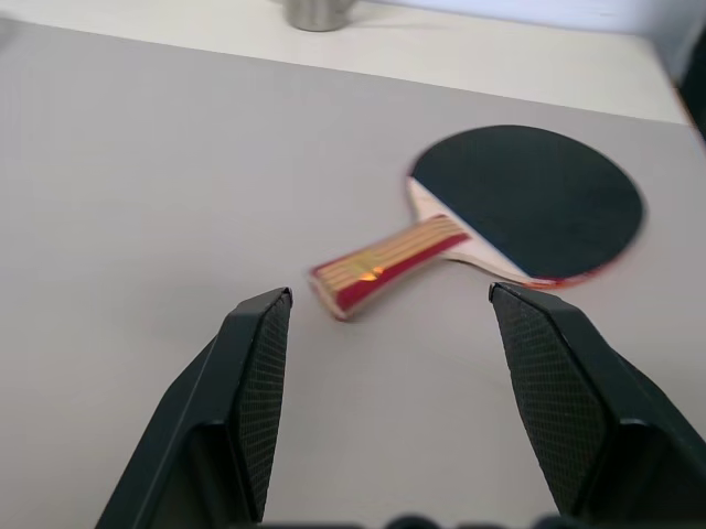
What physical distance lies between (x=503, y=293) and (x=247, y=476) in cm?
6.7

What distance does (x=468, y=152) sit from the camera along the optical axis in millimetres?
338

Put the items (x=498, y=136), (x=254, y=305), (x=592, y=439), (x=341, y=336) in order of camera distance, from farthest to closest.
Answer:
(x=498, y=136) → (x=341, y=336) → (x=254, y=305) → (x=592, y=439)

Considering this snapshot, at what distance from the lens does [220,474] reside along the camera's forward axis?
64mm

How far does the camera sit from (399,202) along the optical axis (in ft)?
1.046

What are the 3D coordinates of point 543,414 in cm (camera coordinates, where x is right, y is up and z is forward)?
(3.5, -2.7, 7.8)

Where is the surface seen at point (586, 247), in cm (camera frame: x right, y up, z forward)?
(15.1, 1.1, 27.6)

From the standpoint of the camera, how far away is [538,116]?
0.410m

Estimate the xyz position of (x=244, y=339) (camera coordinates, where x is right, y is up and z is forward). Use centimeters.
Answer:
(-1.8, -1.3, 7.4)

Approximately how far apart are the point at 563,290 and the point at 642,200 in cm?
12.6

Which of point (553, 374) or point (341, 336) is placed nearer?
point (553, 374)

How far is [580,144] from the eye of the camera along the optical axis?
358 millimetres

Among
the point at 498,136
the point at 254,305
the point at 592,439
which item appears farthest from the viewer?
the point at 498,136

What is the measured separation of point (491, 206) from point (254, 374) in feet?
0.844

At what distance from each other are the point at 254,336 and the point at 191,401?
1.5cm

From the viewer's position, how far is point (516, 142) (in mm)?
351

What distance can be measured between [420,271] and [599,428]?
8.38 inches

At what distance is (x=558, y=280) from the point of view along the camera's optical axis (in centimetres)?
25.6

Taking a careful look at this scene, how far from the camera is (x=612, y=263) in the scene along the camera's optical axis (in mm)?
274

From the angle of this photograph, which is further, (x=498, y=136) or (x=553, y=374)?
(x=498, y=136)

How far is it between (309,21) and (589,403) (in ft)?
1.708

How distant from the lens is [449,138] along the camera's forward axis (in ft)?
1.164

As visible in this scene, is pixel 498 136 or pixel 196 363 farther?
pixel 498 136
